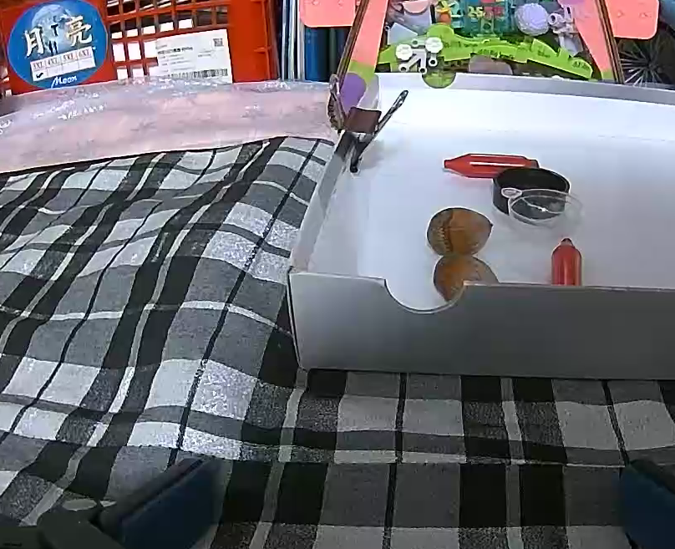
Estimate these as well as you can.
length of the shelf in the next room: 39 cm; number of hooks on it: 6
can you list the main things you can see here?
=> there's a white box with two red bottle-shaped things, two brown roundish objects, a black round container and a clear round piece in it, plus a checked cloth, a red plastic crate and some colourful bits at the back.
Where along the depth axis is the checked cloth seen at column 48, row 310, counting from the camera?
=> About 22.7 centimetres.
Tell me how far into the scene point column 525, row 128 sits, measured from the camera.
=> About 34.0 centimetres.
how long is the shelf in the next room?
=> 39 cm
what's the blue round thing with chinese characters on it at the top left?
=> it's a round blue label with "moon" written on it under the characters.
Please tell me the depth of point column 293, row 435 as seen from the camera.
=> About 16.5 centimetres.
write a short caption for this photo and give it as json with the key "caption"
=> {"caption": "a white box holding a few small objects on a checked cloth"}
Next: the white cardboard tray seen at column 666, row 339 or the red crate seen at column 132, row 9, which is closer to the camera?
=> The white cardboard tray.
